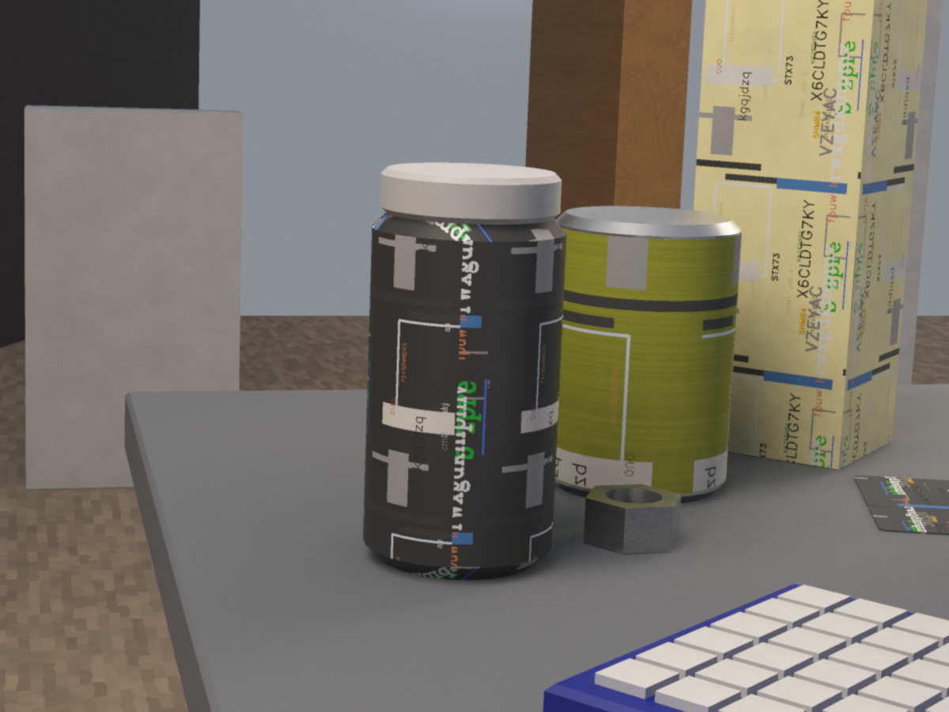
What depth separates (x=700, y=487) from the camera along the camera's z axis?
2.429ft

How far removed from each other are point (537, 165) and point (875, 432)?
3462 millimetres

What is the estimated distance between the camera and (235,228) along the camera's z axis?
10.546 ft

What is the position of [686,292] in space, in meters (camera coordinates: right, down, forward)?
(0.081, -0.024, 0.720)

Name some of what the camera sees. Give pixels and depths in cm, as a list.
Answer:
- can [647,349]: 72.2 cm

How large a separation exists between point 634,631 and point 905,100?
1.099 ft

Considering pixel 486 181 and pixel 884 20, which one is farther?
pixel 884 20

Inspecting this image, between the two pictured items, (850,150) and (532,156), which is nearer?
(850,150)

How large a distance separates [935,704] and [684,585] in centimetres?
15.8

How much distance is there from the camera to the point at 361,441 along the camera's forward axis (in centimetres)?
82.5

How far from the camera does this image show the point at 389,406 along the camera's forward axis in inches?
24.59

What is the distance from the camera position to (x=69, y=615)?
2.58 m

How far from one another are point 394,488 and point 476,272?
0.259 ft

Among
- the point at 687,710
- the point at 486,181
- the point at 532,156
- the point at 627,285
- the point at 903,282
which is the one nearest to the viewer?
the point at 687,710

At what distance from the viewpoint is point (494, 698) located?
52.4 cm

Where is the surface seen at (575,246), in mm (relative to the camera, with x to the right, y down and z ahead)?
(39, -42, 730)

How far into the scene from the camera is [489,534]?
0.62 meters

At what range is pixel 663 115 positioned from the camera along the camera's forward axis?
371.6 cm
